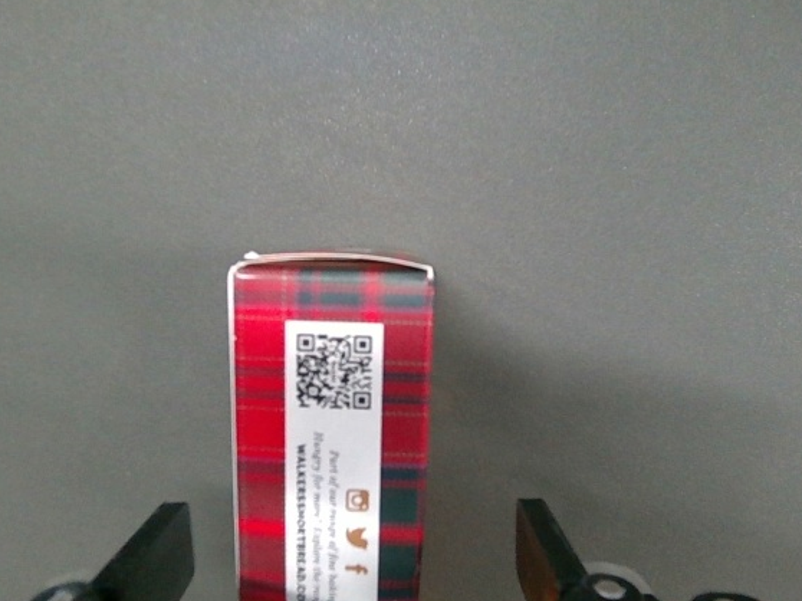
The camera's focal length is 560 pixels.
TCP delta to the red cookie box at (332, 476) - left: 1mm, up: 25mm, back: 37mm
